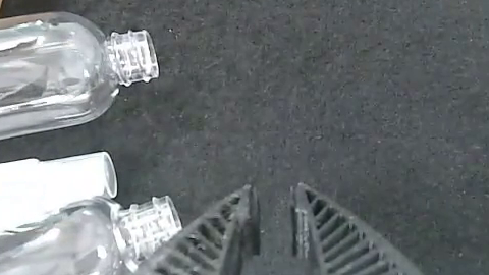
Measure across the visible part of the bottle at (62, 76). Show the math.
Real size ≈ 4.0 cm
Opposite edges: (50, 13), (72, 125)
Size in pixels = √((72 - 50)² + (125 - 13)²) = 114 px
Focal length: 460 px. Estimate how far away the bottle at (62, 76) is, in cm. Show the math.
Depth = focal length × real size / size in pixels = 460 × 4.0 / 114 = 16.1 cm
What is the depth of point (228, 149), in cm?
18.6
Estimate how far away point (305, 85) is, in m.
0.199
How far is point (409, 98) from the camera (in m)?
0.198
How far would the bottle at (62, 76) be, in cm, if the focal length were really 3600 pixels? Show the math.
Depth = focal length × real size / size in pixels = 3600 × 4.0 / 114 = 126.3 cm
